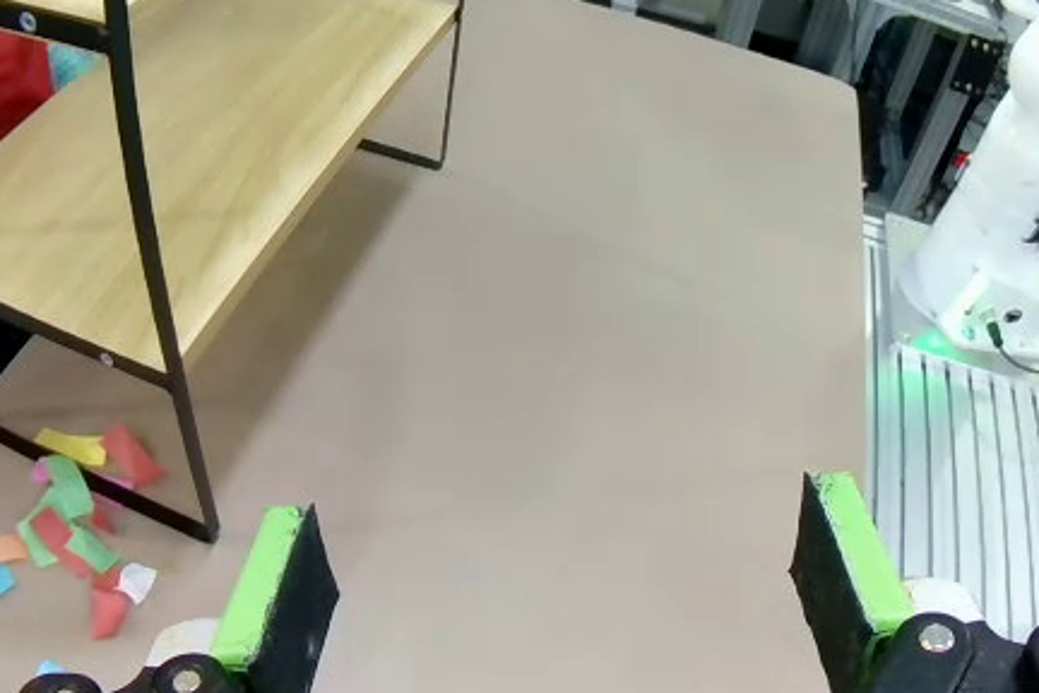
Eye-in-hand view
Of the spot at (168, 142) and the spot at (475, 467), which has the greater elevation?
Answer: The spot at (168, 142).
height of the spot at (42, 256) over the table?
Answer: Approx. 16.1 cm.
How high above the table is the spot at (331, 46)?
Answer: Approx. 16.3 cm.
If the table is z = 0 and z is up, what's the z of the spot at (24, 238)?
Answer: Approx. 16.1 cm.
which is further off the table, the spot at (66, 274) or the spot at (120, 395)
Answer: The spot at (66, 274).
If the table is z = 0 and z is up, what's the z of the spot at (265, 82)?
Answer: Approx. 16.1 cm.
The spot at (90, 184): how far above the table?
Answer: Approx. 16.1 cm.
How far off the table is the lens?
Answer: Approx. 47.6 cm.
